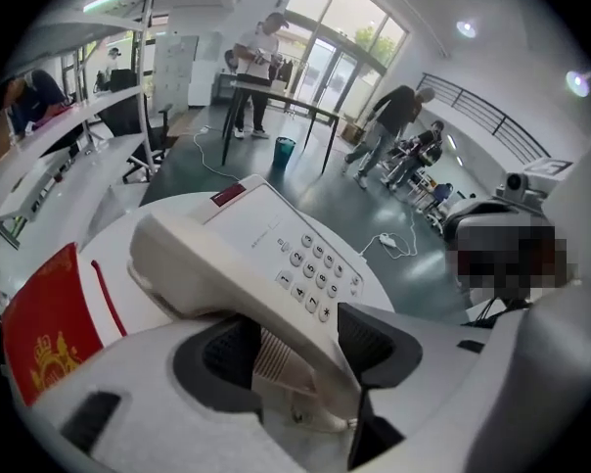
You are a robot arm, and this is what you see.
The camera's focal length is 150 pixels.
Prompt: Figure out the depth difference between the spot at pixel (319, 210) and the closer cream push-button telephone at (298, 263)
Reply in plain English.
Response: The distance from the camera to the spot at pixel (319, 210) exceeds that to the cream push-button telephone at (298, 263) by 128.9 cm.

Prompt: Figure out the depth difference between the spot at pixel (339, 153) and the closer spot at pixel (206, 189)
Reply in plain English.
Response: The distance from the camera to the spot at pixel (339, 153) exceeds that to the spot at pixel (206, 189) by 168.2 cm.

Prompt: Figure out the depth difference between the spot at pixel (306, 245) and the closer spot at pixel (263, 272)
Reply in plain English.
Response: The distance from the camera to the spot at pixel (306, 245) exceeds that to the spot at pixel (263, 272) by 4.0 cm.

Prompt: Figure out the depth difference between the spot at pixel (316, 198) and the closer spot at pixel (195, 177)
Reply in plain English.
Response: The distance from the camera to the spot at pixel (316, 198) exceeds that to the spot at pixel (195, 177) by 41.3 cm.

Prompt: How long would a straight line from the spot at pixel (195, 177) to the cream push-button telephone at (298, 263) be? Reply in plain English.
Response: The actual distance between the spot at pixel (195, 177) and the cream push-button telephone at (298, 263) is close to 143.5 cm.

